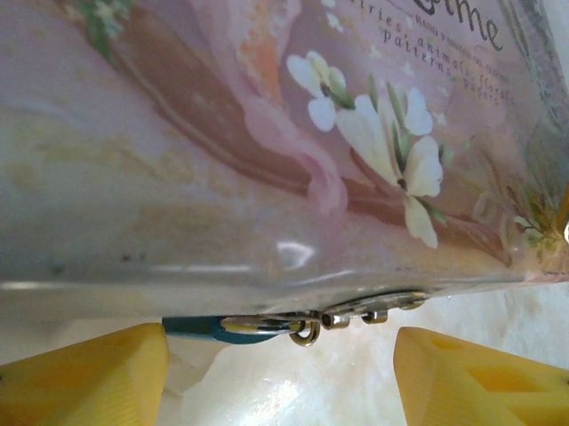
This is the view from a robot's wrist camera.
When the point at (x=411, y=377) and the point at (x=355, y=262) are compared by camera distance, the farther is the point at (x=411, y=377).
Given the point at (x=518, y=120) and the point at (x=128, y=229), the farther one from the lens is the point at (x=518, y=120).
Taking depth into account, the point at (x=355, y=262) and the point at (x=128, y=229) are 0.03 metres apart.
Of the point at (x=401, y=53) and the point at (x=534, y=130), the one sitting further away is the point at (x=534, y=130).
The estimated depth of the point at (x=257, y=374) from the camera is 0.13 metres.
